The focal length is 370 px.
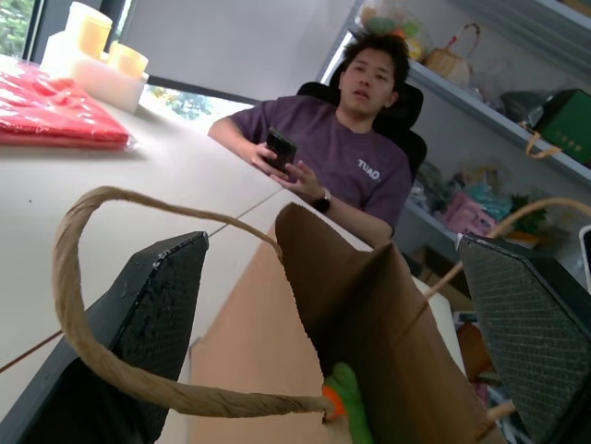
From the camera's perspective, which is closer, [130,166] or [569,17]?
[130,166]

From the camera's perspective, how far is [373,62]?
1031 mm

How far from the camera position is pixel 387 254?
0.267m

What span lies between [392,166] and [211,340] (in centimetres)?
98.7

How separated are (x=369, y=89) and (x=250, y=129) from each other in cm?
39.5

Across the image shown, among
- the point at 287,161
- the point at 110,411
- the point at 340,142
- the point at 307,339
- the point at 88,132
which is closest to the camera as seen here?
the point at 110,411

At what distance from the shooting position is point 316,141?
115.1cm

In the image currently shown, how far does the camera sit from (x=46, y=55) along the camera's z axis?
0.561m

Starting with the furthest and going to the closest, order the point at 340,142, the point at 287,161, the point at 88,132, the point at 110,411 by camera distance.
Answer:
the point at 340,142 → the point at 287,161 → the point at 88,132 → the point at 110,411

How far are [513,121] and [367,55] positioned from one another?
2.440ft

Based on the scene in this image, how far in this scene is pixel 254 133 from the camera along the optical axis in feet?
3.903

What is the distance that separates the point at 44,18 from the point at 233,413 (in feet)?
3.793

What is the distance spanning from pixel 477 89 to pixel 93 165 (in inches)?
59.42

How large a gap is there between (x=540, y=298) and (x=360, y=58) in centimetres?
109.5

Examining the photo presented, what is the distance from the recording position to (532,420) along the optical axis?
0.234 feet

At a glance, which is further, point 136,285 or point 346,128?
point 346,128

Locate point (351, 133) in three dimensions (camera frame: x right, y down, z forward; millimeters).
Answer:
(177, -283, 1158)

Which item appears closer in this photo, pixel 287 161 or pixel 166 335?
pixel 166 335

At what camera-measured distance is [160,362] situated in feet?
0.233

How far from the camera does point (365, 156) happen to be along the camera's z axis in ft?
3.720

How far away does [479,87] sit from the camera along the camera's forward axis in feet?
5.030

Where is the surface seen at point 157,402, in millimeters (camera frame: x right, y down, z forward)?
(-23, 30, 60)

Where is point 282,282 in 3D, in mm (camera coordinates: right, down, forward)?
(-7, 31, 189)
